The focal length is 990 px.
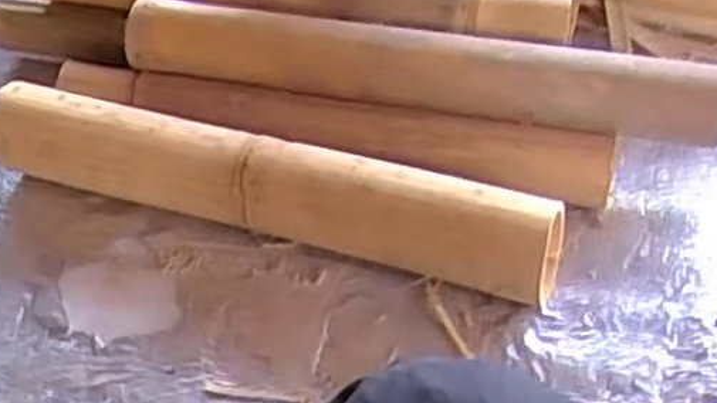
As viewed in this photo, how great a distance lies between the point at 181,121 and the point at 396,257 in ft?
0.742

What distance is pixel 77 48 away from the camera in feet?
3.378

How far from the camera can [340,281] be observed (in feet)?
2.678

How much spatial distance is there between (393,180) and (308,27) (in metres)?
0.188

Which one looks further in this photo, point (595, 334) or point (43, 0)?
point (43, 0)

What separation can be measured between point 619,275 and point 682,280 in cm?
4.7

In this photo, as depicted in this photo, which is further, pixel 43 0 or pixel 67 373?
pixel 43 0

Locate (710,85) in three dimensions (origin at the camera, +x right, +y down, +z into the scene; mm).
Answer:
(280, -92, 804)

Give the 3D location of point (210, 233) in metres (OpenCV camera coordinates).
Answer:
(-0.128, 0.028, 0.850)

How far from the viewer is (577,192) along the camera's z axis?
833mm

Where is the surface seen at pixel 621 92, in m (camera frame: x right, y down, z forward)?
(0.215, -0.089, 0.823)

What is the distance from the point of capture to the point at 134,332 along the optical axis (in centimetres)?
79.3

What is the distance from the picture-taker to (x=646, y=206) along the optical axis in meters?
0.865

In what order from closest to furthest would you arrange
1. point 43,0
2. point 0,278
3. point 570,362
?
1. point 570,362
2. point 0,278
3. point 43,0

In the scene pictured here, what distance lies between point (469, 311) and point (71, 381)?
32.0 cm

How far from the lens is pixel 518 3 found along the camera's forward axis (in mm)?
867

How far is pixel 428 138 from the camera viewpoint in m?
0.845

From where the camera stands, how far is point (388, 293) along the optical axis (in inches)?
31.80

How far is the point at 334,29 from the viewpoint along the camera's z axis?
86.7cm

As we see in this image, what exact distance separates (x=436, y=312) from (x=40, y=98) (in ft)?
1.319

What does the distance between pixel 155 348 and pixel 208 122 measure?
199mm

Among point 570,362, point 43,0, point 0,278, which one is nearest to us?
point 570,362

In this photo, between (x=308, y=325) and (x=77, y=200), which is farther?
(x=77, y=200)
